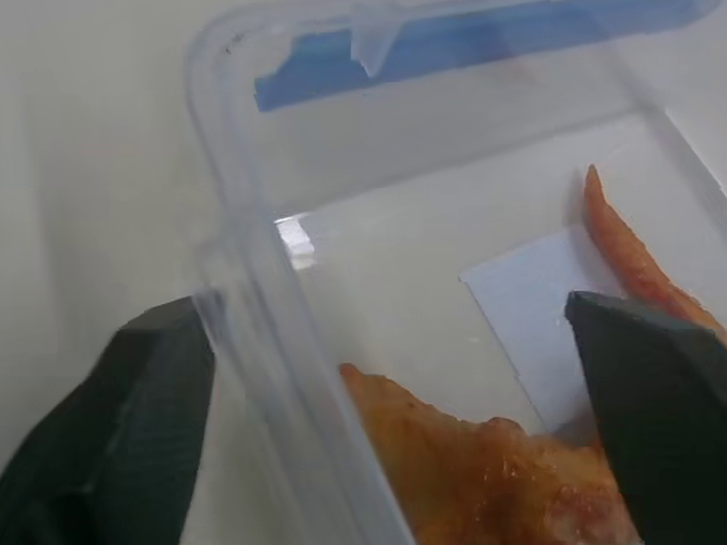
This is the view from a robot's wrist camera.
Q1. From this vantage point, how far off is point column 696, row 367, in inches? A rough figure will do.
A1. 3 inches

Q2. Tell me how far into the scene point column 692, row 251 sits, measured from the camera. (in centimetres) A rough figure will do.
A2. 19 centimetres

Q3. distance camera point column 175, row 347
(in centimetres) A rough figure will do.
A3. 8 centimetres

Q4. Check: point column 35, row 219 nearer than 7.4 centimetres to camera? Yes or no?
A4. no

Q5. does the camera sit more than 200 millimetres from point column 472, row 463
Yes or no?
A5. no

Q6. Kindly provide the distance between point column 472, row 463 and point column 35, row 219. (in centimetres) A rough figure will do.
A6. 11 centimetres

